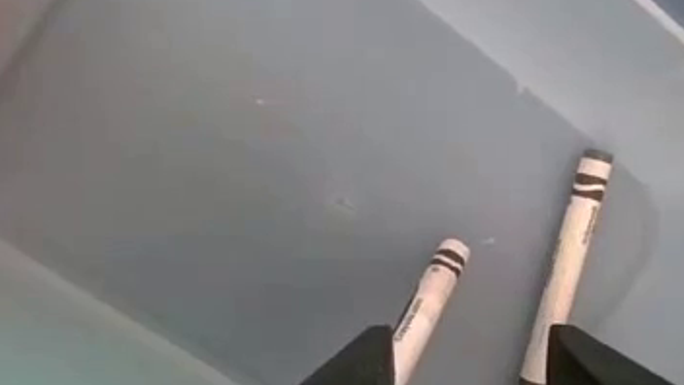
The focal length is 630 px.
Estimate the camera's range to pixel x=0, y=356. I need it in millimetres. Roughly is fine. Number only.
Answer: 164
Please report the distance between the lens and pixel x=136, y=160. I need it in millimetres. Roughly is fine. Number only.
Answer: 165
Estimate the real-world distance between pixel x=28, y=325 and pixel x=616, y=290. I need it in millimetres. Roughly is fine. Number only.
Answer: 157
